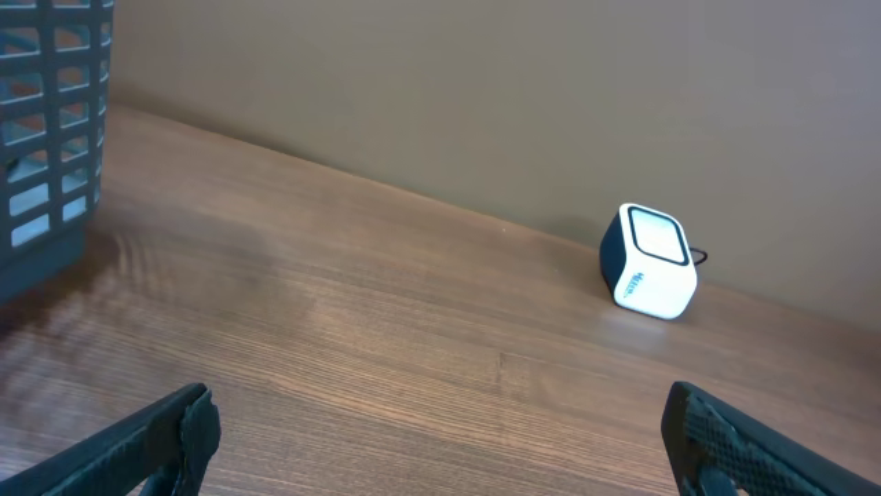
In the end effector's frame, what's the up/down move from the current aim to the basket at (59, 108)?
A: up 3 centimeters
B: down 3 centimeters
A
Would the gripper have to move left or right to meet the basket at (59, 108)?
A: right
B: left
B
What's the approach-axis offset to the basket at (59, 108) from the fingertips?
A: 37 centimeters
B: 20 centimeters
B
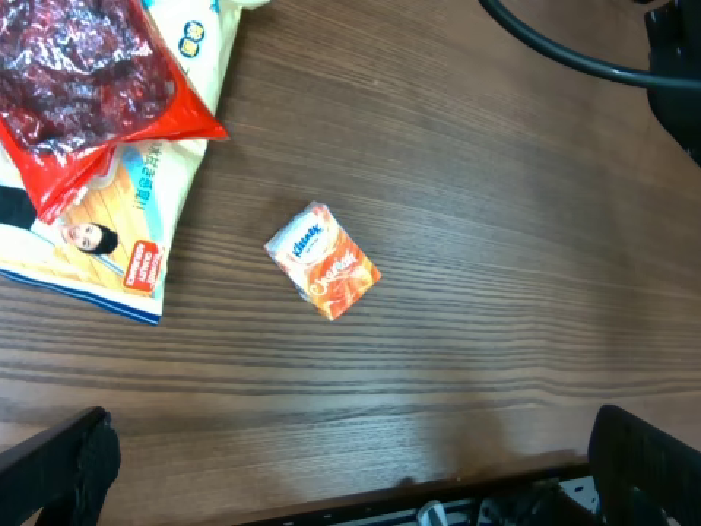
In the end effector's frame, what's the up/down move from the current aim to the red bag at (63, 66)?
A: down 6 centimeters
B: up 6 centimeters
B
Would the gripper have to move left or right to meet the red bag at (63, 66)?
A: left
B: right
A
What's the approach-axis offset to the red bag at (63, 66) from the fingertips?
A: 27 centimeters
B: 17 centimeters
B
